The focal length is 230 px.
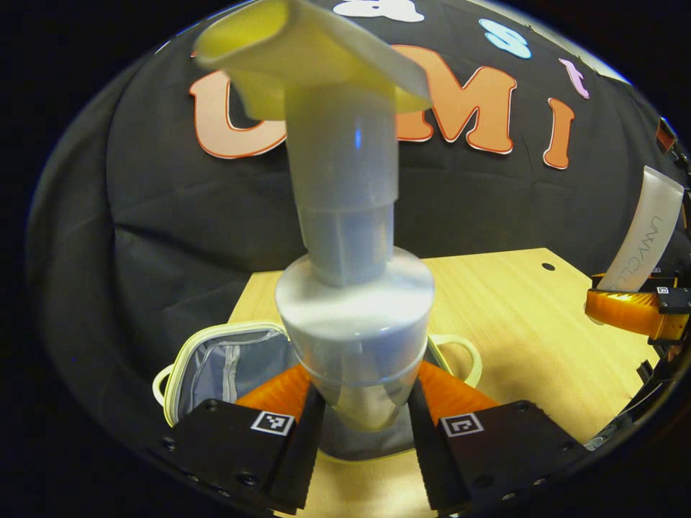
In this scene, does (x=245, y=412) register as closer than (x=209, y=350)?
Yes

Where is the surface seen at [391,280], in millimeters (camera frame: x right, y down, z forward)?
(15, 8, 73)

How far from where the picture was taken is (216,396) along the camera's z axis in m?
0.27

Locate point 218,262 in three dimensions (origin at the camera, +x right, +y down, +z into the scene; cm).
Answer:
(-37.5, 0.9, 60.7)

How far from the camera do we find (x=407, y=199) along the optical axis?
558mm

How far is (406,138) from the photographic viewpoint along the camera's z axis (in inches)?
17.51

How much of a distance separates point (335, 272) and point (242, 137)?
1.651 feet

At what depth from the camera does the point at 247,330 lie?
0.40 metres

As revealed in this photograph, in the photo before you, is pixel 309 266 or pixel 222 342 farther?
pixel 222 342

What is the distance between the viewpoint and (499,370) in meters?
0.32

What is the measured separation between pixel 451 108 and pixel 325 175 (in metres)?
0.57

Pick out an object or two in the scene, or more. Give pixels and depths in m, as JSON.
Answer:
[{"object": "pale pump bottle", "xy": [354, 288], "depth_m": 0.072}, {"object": "wooden table", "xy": [534, 316], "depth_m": 0.427}, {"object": "small suitcase", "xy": [224, 367], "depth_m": 0.329}]

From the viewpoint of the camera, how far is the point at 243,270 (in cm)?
65.1

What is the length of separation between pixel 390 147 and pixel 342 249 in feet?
0.12

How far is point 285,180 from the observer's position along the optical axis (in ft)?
1.63

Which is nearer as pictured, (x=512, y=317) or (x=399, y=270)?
(x=399, y=270)

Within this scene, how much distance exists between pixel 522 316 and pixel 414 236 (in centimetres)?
39.8

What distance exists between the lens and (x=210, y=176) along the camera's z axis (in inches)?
17.81
